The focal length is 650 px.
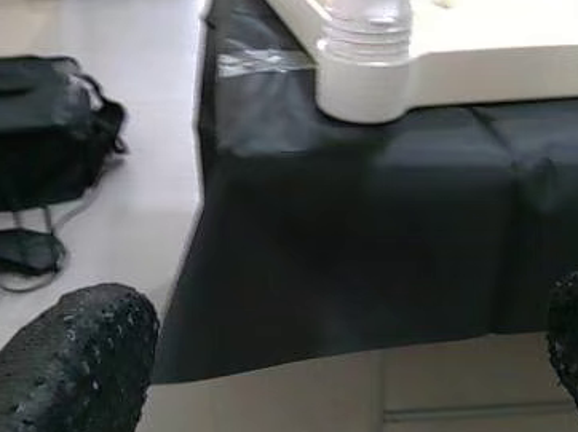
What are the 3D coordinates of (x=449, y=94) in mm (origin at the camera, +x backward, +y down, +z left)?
(-369, -69, -92)

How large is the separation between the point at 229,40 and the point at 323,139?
175mm

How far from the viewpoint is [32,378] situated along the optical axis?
0.224 ft

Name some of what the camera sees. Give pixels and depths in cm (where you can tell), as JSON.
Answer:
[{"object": "black cloth", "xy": [435, 216], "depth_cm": 32.4}, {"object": "upturned white plastic tabletop", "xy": [562, 11]}]

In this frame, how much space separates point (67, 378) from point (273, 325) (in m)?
0.265

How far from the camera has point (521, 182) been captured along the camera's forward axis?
0.325m

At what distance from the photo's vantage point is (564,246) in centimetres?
33.2

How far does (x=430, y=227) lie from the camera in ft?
1.068

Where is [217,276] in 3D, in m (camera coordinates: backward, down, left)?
(-0.324, 0.031, 0.035)

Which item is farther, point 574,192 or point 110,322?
point 574,192

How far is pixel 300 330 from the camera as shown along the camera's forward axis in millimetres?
334

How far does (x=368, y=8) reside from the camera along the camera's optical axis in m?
0.331

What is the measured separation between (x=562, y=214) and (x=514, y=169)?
3.4 cm

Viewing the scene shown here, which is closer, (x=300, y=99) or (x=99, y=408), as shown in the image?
(x=99, y=408)

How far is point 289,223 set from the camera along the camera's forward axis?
0.320 meters

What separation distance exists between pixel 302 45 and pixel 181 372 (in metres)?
0.252

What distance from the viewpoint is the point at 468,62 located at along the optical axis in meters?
0.362
